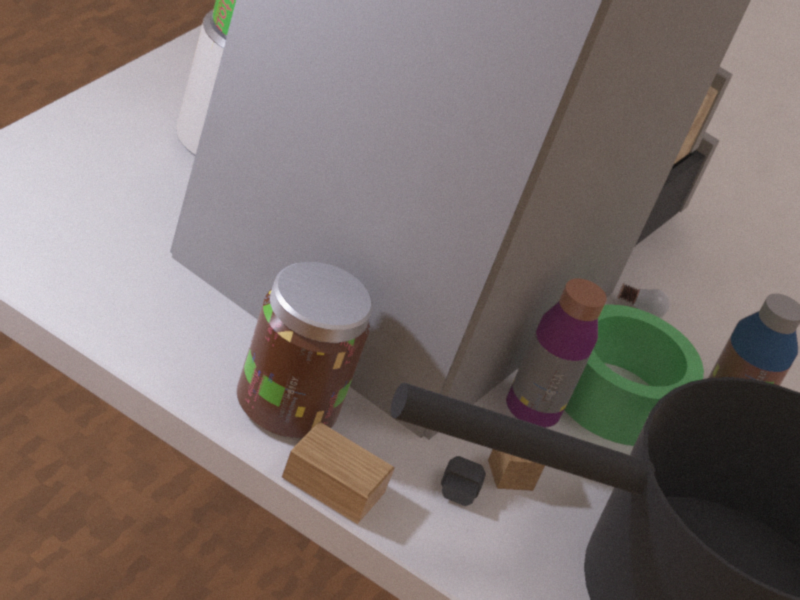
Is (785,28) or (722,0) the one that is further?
(785,28)

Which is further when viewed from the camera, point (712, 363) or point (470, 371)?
point (712, 363)

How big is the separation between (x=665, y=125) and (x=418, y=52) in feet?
0.802

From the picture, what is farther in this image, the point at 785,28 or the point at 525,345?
the point at 785,28

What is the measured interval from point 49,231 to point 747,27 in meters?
0.898

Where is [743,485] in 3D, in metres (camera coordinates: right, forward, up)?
(0.242, 1.222, -0.131)

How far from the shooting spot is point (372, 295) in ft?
3.866

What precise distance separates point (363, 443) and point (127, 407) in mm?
162

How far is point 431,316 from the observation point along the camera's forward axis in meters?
1.155

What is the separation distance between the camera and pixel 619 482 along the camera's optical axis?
106.2 centimetres

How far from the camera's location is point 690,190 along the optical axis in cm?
149.4

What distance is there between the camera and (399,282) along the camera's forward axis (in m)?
1.160

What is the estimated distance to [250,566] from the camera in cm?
201.0

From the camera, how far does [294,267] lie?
3.736 feet

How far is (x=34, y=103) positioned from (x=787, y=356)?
1589 millimetres

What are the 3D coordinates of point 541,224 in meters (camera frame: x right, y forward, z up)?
(0.092, 1.130, 0.049)

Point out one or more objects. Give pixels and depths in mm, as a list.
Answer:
- block (338, 472): 1114 mm
- bottle (557, 355): 1208 mm

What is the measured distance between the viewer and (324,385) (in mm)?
1133
